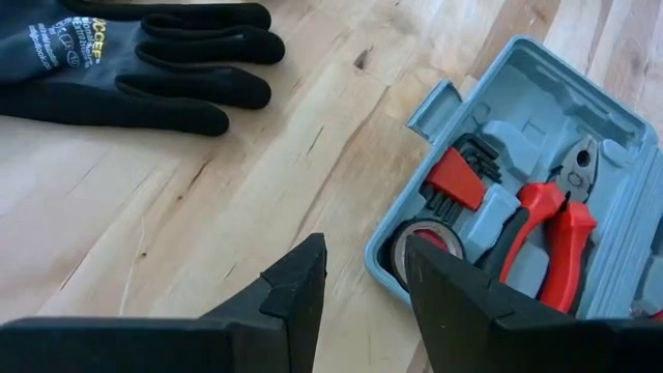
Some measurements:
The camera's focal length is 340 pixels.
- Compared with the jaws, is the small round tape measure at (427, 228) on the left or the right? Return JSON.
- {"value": "right"}
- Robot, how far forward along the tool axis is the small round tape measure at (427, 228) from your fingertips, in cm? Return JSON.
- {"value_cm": 7}
